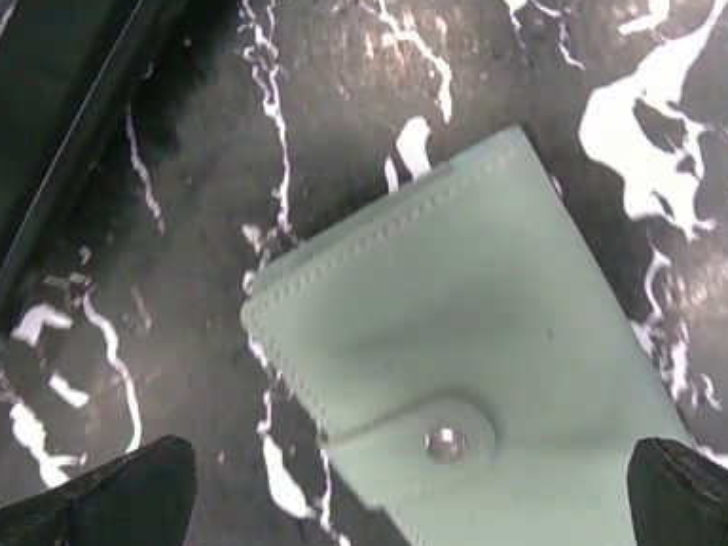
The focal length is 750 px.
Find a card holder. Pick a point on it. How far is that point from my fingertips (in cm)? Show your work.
Where the fingertips would meet: pixel (410, 449), depth ≈ 14.9 cm
Card holder: pixel (446, 330), depth ≈ 16.6 cm
Ahead = object depth - fingertip depth = 16.6 - 14.9 = 1.7 cm
Right of the fingertips ≈ 0.7 cm
Down from the fingertips ≈ -2.4 cm
Total distance = sqrt(ahead^2 + right^2 + down^2) = sqrt(1.7^2 + 0.7^2 + (-2.4)^2) = 3.0 cm
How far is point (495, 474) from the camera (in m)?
0.180
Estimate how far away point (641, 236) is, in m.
0.173
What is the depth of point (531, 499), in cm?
18.3
